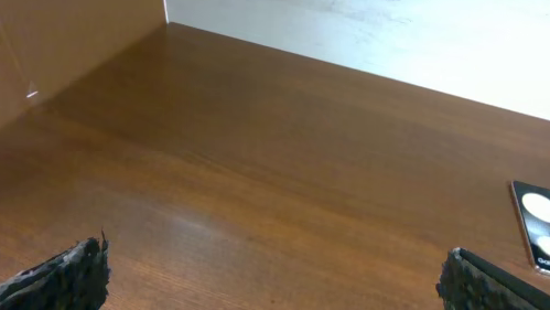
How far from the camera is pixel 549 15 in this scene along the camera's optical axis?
618mm

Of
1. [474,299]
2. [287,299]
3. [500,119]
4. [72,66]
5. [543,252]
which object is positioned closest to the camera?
[474,299]

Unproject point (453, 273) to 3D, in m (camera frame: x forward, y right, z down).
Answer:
(0.096, 0.048, 0.031)

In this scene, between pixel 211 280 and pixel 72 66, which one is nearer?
pixel 211 280

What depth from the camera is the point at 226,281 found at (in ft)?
1.377

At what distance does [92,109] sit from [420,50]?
648 millimetres

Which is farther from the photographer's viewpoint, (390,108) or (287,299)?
(390,108)

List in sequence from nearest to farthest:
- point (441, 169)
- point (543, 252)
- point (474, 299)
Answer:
point (474, 299), point (543, 252), point (441, 169)

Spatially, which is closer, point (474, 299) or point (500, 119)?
point (474, 299)

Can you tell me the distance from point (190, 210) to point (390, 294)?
10.75 inches

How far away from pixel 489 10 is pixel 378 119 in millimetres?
290

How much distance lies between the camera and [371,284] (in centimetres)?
43.4

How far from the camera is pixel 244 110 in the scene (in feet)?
2.162

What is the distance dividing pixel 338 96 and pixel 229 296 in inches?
17.96

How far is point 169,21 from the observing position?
901 millimetres

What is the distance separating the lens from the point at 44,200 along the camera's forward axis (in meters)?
0.476

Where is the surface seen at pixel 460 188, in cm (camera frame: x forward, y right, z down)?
(56.4, 29.5, 5.2)

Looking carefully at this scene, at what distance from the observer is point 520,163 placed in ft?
2.038

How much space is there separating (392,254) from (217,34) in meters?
0.658

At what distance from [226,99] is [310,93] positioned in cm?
17.1

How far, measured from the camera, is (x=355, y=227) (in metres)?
0.492

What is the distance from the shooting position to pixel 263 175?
0.545 m

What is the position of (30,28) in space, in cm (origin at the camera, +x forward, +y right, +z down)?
(56.7, -39.3, -20.4)
